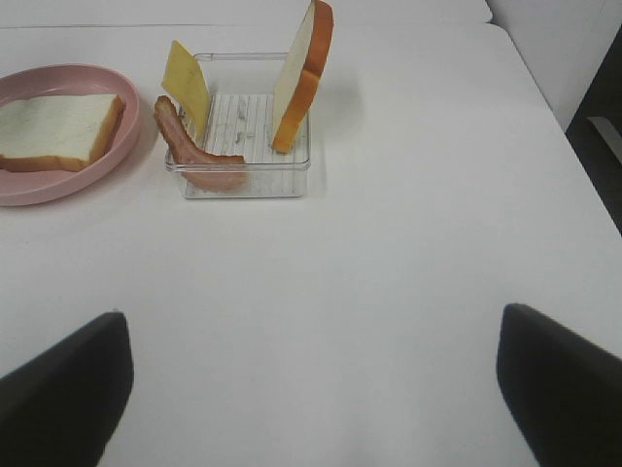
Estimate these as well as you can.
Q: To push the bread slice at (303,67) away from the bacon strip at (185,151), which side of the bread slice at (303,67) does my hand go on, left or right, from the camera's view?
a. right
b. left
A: b.
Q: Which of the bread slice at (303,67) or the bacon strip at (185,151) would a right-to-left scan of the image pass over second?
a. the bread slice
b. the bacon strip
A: b.
